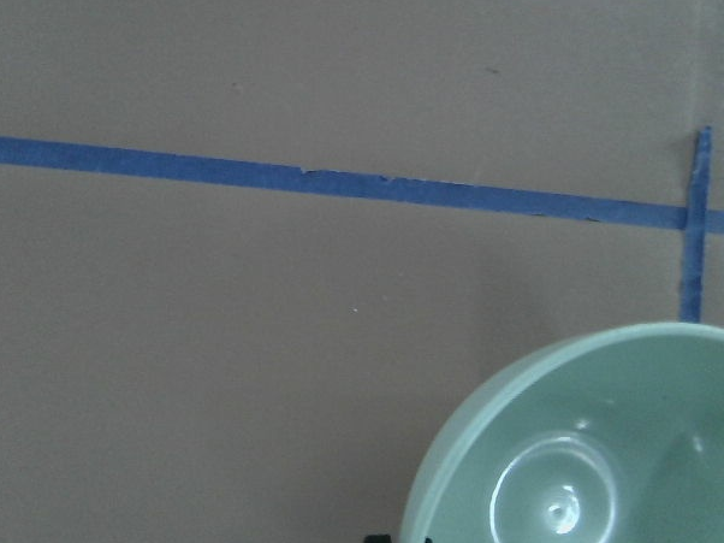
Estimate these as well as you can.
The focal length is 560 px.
**Quick one: depth of the surface at (x=600, y=219), in centimetres? Format: JSON**
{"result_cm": 23.0}

**At what distance from the camera does the surface at (x=138, y=219) appear, in centimetres? Format: JSON**
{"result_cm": 20.7}

**please estimate depth for the surface at (x=0, y=224)
Use centimetres. Format: JSON**
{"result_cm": 20.0}

**What's the distance to the surface at (x=694, y=21) from the camera position, in centimetres? Format: JSON**
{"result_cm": 23.9}

**Where along the depth axis is the surface at (x=85, y=81), counting from the camera, in centimetres? Format: JSON**
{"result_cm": 20.6}

